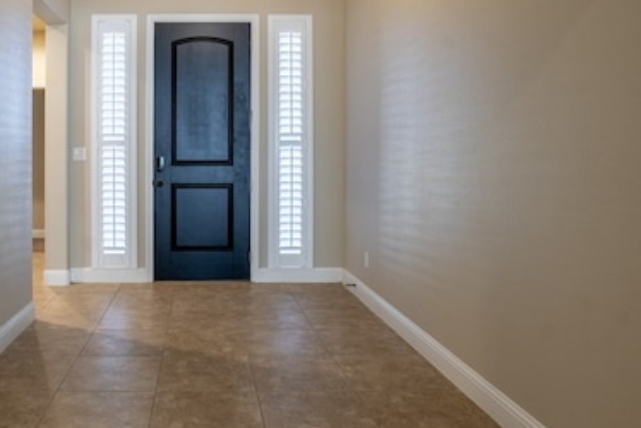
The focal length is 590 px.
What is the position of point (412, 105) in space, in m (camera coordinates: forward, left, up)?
(3.45, -0.51, 0.63)

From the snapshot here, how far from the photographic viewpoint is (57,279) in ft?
14.8

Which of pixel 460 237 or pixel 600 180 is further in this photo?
pixel 460 237

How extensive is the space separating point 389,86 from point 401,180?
64 centimetres

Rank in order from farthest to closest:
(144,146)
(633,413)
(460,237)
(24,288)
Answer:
1. (144,146)
2. (24,288)
3. (460,237)
4. (633,413)

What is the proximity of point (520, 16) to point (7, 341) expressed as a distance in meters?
2.99

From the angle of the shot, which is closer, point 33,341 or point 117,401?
point 117,401

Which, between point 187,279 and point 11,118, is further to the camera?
point 187,279

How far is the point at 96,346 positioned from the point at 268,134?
2342mm

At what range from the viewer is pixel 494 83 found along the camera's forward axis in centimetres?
251

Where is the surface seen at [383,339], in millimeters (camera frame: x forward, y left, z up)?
(3552, -344, -727)

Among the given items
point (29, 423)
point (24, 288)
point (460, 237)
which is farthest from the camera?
point (24, 288)

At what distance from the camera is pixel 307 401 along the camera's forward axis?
261cm

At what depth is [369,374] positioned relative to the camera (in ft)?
9.83

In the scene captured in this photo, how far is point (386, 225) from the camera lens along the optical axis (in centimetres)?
394

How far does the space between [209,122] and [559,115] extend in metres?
3.22

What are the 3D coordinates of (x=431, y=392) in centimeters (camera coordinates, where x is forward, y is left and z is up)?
(280, -48, -80)

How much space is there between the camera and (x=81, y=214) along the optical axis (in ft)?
15.1

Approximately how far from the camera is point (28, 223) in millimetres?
3482

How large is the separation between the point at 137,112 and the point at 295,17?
5.02ft

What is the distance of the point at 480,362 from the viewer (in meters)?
2.68

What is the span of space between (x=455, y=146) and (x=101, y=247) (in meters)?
3.07

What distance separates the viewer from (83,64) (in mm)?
4520
